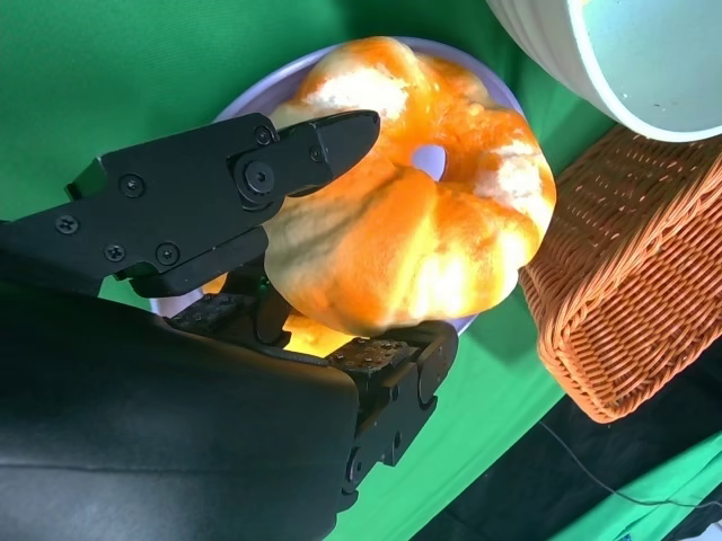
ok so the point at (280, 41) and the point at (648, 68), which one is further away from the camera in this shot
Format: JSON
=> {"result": "point at (648, 68)"}
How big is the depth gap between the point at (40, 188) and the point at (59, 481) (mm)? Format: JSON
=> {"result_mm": 108}
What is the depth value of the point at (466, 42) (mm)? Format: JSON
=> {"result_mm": 194}
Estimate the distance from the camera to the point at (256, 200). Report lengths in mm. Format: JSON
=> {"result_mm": 82}
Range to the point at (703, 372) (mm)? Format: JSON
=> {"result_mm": 637}
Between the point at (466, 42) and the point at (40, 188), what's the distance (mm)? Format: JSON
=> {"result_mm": 180}
